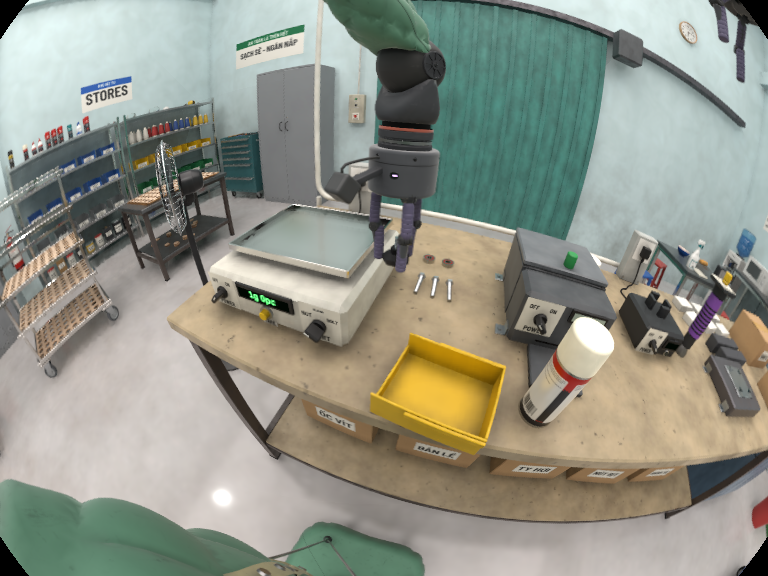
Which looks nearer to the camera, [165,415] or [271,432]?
[271,432]

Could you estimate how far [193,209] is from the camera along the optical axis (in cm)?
337.6

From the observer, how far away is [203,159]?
3.535m

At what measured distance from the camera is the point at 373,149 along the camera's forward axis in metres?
0.276

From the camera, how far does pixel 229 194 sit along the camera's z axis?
387.7 centimetres

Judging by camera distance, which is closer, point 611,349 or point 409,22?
point 409,22

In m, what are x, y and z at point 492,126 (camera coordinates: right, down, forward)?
(1.175, -1.749, 2.472)

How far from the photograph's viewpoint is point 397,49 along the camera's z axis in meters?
0.200

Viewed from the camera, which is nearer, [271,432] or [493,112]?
[271,432]

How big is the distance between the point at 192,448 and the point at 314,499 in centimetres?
63.7

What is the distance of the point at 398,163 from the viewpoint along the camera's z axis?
267 mm

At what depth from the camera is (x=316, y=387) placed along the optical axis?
0.391m

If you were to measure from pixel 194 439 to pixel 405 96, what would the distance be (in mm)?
1506

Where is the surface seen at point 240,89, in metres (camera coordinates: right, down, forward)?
(-2.207, -3.052, 3.060)

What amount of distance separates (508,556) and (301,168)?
3834mm

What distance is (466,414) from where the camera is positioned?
359 millimetres

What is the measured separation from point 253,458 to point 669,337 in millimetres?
1521

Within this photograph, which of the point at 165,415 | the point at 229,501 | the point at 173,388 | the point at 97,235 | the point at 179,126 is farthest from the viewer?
the point at 179,126

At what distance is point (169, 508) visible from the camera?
0.655 meters

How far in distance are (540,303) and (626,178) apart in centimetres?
341.4

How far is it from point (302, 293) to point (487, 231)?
9.823 feet

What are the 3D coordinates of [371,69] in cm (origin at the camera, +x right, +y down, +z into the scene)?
(-14.7, -257.4, 253.5)

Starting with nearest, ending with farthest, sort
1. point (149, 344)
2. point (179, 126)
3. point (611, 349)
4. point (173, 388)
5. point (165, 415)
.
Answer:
1. point (611, 349)
2. point (165, 415)
3. point (173, 388)
4. point (149, 344)
5. point (179, 126)
